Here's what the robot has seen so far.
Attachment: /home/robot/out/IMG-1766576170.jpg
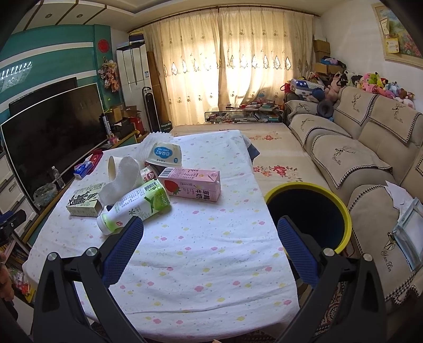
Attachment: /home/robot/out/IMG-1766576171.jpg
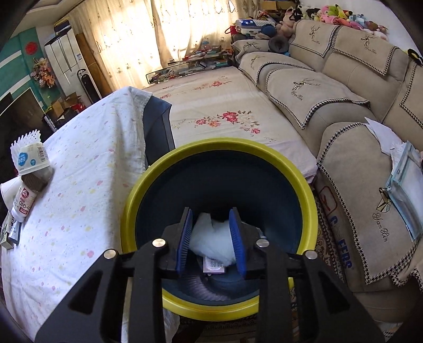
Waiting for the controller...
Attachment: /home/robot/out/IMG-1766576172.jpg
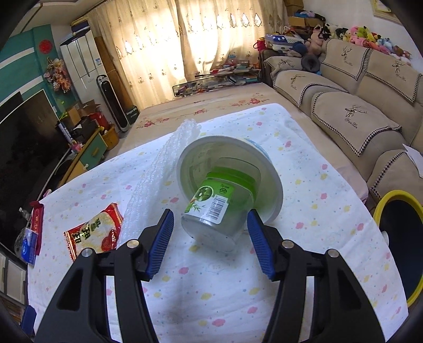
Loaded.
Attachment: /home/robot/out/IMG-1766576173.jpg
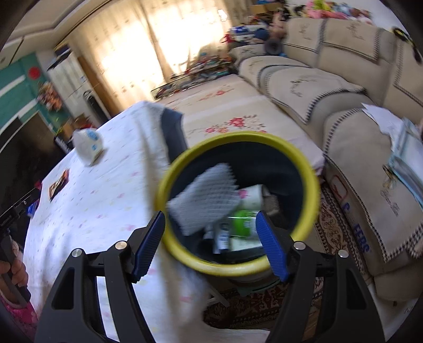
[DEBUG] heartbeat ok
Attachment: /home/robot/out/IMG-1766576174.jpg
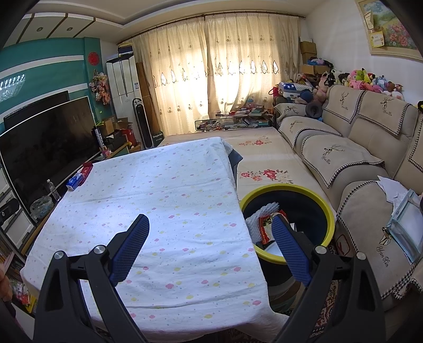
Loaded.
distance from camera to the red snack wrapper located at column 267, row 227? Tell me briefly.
37.2 centimeters.
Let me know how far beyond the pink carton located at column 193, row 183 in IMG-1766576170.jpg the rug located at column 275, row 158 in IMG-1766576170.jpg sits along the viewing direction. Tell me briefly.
111.4 centimeters more distance.
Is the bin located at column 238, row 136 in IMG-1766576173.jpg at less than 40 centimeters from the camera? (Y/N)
Y
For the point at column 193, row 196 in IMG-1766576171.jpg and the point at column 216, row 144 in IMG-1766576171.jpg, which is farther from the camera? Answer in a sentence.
The farther one is the point at column 193, row 196 in IMG-1766576171.jpg.
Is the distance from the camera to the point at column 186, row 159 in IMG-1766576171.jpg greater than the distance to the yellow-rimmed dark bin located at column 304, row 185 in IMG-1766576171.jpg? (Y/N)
Y
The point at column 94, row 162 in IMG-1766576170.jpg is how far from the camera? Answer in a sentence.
Its depth is about 51.4 centimeters.
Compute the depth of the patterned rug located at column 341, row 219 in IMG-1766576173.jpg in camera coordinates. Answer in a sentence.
The camera is 63.8 centimeters from the patterned rug located at column 341, row 219 in IMG-1766576173.jpg.
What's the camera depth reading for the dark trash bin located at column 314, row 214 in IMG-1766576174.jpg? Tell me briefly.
About 33.9 centimeters from the camera.
